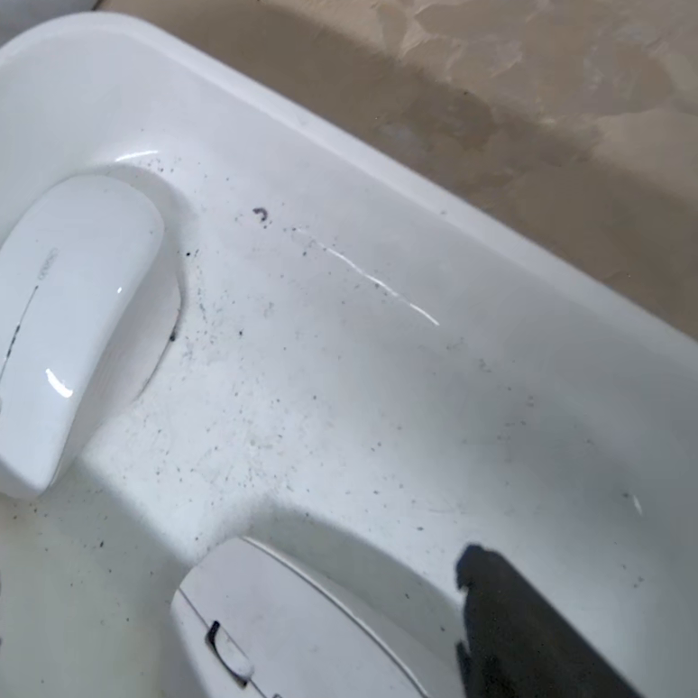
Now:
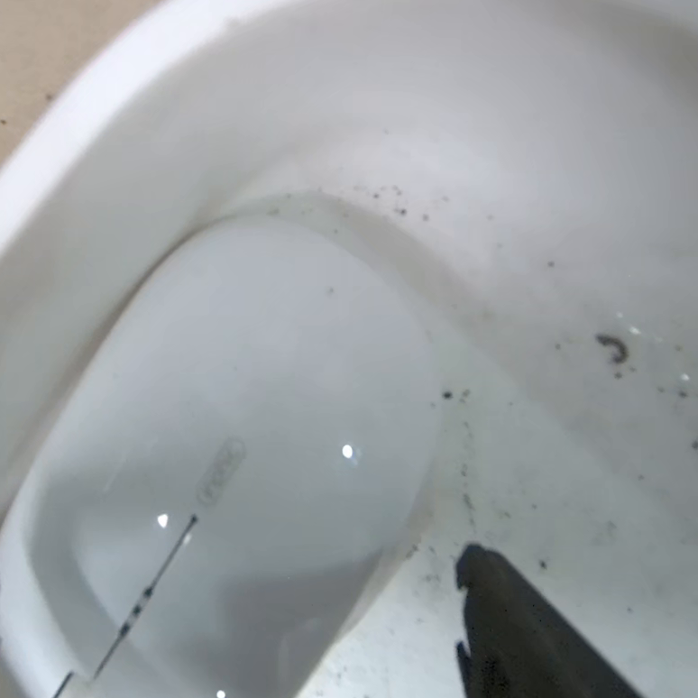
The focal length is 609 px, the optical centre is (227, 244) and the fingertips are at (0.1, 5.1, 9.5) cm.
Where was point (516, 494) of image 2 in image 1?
[224, 298]
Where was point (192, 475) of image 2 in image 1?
[36, 267]
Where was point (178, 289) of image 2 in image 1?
[46, 205]
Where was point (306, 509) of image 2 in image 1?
[85, 275]
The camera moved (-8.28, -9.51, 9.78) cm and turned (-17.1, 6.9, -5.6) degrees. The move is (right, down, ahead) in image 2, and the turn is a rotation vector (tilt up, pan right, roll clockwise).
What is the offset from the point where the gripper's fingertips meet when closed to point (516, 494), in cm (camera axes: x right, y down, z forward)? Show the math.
Match in image 1: (224, 298)
Lens distortion: small
With the camera's turn undone = (224, 298) rotated by (17.1, -6.9, 5.6) degrees = (153, 110)
Shift in y = 110 - 494 = -384 px
Pixels from centre = 110 - 244 = -134 px
Depth = (focal length * move down - pixels from centre * move ahead) / shift = (609 * (-9.51) - (-134) * 9.78) / (-384) = (-5791.59 - (-1310.52)) / (-384) = -4481.07 / (-384) = 11.7 cm
Right of the camera: about 5.6 cm
Down from the camera: about 4.5 cm
Offset = (right, down, depth) - fingertips = (5.6, 4.5, 11.7) - (0.1, 5.1, 9.5) = (5.5, -0.6, 2.2) cm
Would the fingertips close on that exact spot? no
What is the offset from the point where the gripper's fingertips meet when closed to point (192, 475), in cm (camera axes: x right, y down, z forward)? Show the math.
Match in image 1: (36, 267)
Lens distortion: small
With the camera's turn undone = (36, 267) rotated by (17.1, -6.9, 5.6) degrees = (-50, 53)
Shift in y = 53 - 475 = -422 px
Pixels from centre = 53 - 244 = -191 px
Depth = (focal length * move down - pixels from centre * move ahead) / shift = (609 * (-9.51) - (-191) * 9.78) / (-422) = (-5791.59 - (-1867.98)) / (-422) = -3923.61 / (-422) = 9.3 cm
Right of the camera: about -0.5 cm
Down from the camera: about 3.3 cm
Offset = (right, down, depth) - fingertips = (-0.5, 3.3, 9.3) - (0.1, 5.1, 9.5) = (-0.6, -1.8, -0.2) cm
Would the fingertips close on that exact spot? maybe
